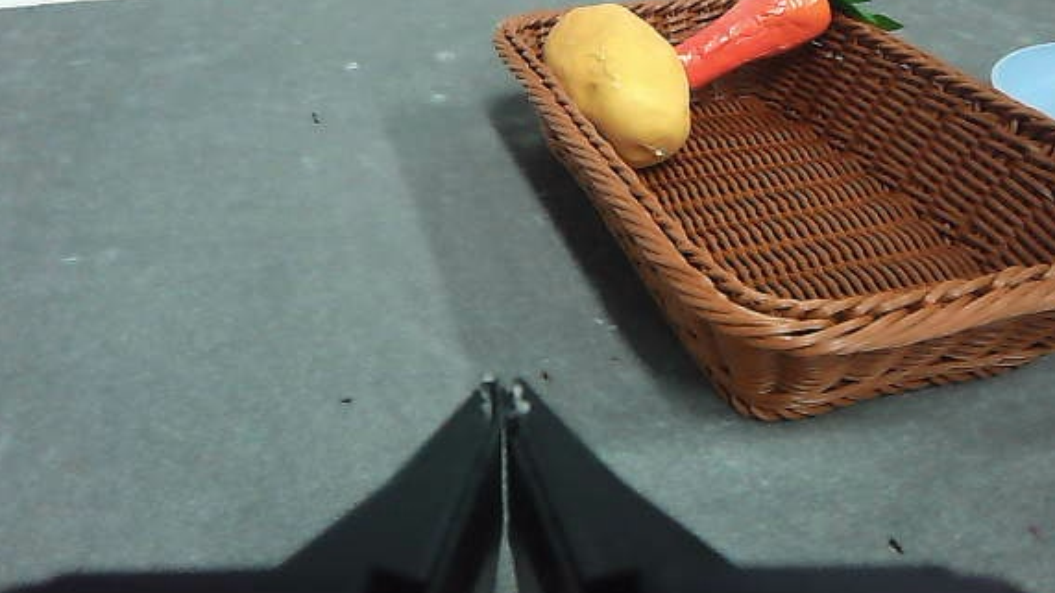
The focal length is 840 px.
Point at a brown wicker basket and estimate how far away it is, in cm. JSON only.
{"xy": [856, 231], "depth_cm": 36.9}
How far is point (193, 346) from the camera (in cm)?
32.3
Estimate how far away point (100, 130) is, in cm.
47.6
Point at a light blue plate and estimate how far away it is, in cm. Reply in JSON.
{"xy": [1037, 74], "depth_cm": 49.3}
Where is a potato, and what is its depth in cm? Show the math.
Pixel: (623, 74)
Endpoints: (566, 13), (683, 142)
Apparent size = √((683 - 566)² + (142 - 13)²) = 174 px
True size ≈ 8.7 cm
Depth = focal length · true size / apparent size = 840 · 8.7 / 174 = 42.0 cm
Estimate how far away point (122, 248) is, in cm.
37.8
